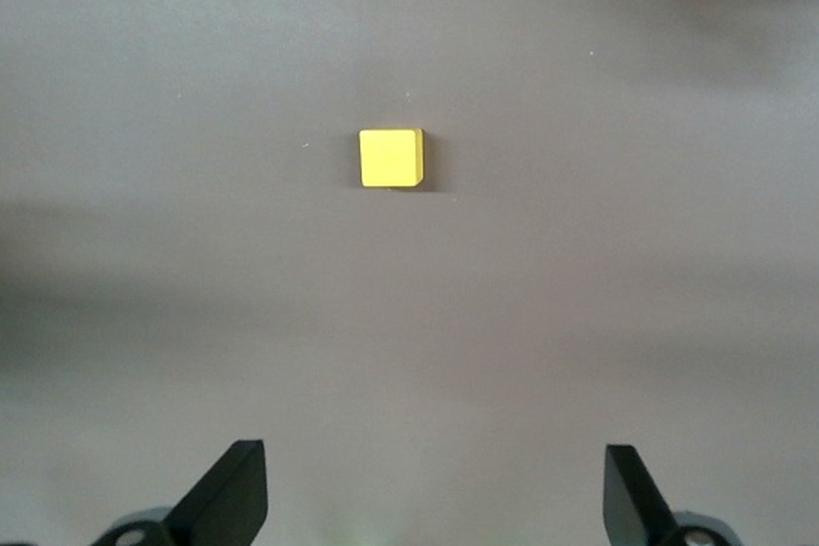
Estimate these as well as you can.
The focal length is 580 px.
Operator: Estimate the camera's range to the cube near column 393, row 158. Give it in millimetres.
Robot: 512 millimetres
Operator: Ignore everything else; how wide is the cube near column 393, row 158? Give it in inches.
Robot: 2.2 inches
